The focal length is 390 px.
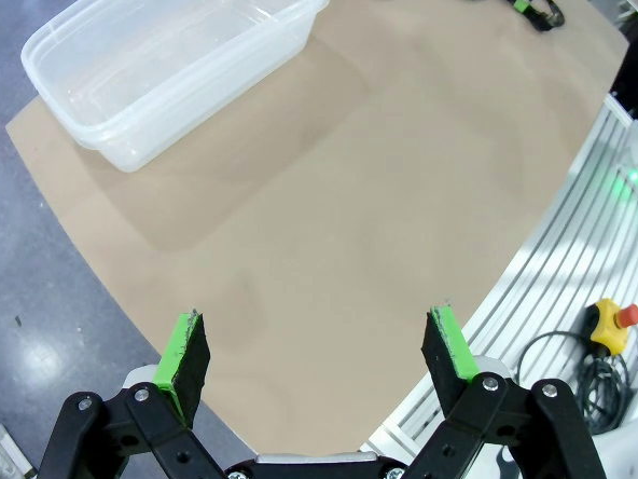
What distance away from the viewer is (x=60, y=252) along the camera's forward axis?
1210mm

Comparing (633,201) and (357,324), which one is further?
(633,201)

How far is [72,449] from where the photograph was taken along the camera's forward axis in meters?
0.069

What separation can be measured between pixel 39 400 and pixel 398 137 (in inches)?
54.99

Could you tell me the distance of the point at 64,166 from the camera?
1.291 feet

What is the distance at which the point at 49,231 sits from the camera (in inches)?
48.30

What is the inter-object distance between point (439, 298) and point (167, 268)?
29.0 centimetres

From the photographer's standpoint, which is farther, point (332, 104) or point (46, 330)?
point (46, 330)

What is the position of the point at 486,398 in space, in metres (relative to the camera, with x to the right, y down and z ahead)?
(0.043, 0.041, 0.088)

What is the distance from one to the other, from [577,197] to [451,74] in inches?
15.48

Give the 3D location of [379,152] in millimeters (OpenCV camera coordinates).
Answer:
(72, -103, 454)

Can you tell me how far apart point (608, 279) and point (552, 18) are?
53.8 centimetres

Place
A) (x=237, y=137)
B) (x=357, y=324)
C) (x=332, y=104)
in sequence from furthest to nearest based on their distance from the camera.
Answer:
(x=332, y=104)
(x=237, y=137)
(x=357, y=324)

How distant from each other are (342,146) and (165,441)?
408 mm

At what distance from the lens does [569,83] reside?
0.566 meters

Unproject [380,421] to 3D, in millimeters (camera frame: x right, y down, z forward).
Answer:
(63, 183, 362)

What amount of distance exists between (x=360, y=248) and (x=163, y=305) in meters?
0.213

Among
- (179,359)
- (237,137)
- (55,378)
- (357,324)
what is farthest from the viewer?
(55,378)

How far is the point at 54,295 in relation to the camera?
1.161 metres

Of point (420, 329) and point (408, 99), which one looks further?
point (408, 99)

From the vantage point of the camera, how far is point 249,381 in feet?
1.172

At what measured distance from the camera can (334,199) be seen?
42.7 centimetres

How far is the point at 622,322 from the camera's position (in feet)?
1.683
